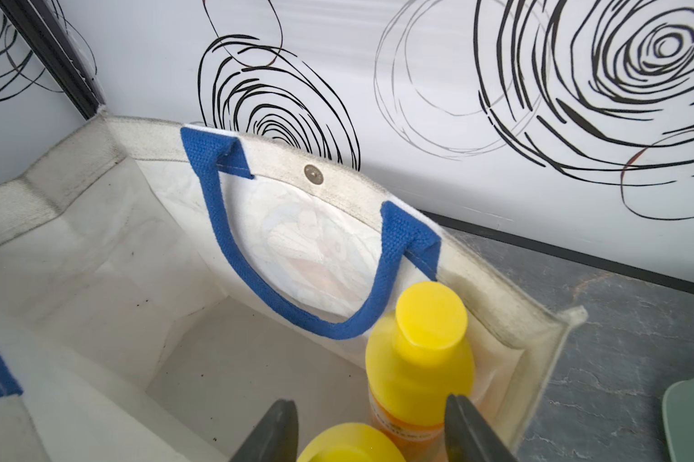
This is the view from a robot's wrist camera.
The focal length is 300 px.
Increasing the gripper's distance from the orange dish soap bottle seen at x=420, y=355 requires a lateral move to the left.
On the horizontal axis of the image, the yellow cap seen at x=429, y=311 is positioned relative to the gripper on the right.
